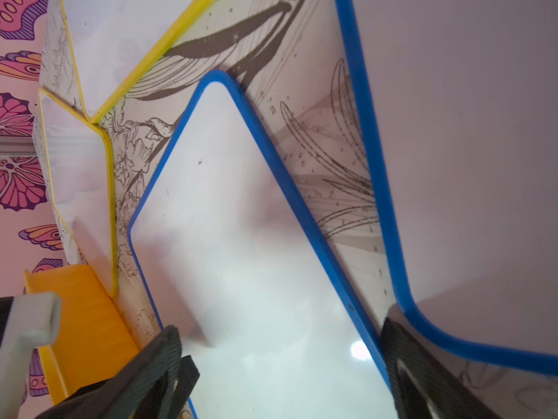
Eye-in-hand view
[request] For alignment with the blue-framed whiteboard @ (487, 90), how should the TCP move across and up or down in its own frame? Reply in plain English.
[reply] The in-plane displacement from the gripper axis to the blue-framed whiteboard @ (487, 90) amounts to 5.9 cm right and 8.5 cm up.
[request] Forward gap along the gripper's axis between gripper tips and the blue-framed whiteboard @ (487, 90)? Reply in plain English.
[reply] Moving straight along its axis, the tool tip reaches the level of the blue-framed whiteboard @ (487, 90) after 1.3 cm.
